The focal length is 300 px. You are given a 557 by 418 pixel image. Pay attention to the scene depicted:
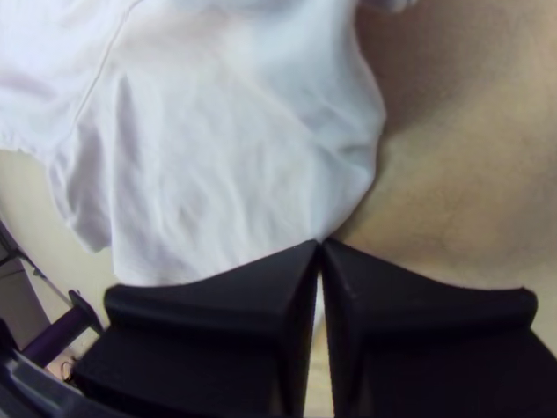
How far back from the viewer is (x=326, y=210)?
0.338 feet

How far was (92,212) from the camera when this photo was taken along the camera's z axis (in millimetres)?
170

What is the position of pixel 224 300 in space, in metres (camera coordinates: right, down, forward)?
(-0.009, 0.016, 0.050)

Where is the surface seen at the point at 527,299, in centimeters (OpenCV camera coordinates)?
(3.8, 1.6, 3.4)

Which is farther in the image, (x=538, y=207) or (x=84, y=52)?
(x=84, y=52)

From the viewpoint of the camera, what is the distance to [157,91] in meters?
0.115

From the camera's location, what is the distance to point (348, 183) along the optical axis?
9.7 cm

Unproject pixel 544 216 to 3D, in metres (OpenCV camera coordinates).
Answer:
(0.093, 0.006, 0.076)

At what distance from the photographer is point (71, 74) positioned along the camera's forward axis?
0.433ft

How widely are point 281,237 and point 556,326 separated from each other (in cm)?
14.0

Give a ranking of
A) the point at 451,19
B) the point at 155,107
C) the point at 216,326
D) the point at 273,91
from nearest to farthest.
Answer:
the point at 216,326
the point at 451,19
the point at 273,91
the point at 155,107

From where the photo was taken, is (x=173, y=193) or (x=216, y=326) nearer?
(x=216, y=326)

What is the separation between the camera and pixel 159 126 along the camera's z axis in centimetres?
12.2

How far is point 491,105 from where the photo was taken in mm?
71

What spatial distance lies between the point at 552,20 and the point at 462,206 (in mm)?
72

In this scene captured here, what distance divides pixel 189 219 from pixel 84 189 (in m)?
0.088

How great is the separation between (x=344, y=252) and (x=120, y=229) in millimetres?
133

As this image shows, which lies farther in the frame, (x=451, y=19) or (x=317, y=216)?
(x=317, y=216)

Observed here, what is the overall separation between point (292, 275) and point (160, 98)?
9.5 centimetres

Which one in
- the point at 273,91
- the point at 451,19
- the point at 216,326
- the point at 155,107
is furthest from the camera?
the point at 155,107

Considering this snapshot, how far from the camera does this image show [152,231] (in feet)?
0.489

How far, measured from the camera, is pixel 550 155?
0.068 meters

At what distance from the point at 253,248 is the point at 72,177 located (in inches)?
5.17
